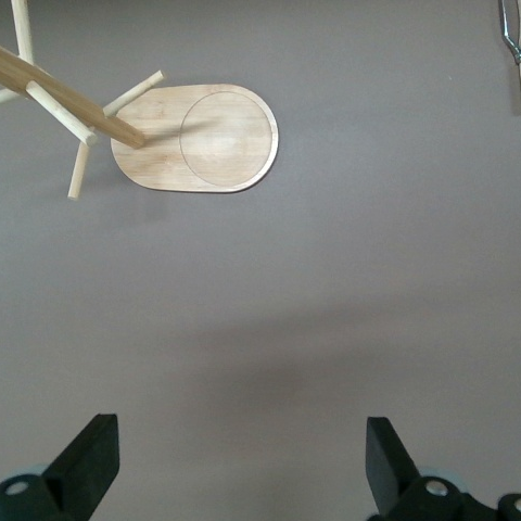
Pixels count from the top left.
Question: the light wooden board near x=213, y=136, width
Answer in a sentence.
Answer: The real width of the light wooden board near x=213, y=136 is roughly 6.7 inches.

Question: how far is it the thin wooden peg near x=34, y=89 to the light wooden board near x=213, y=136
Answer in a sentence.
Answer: Going straight from the thin wooden peg near x=34, y=89 to the light wooden board near x=213, y=136 covers 10.4 inches.

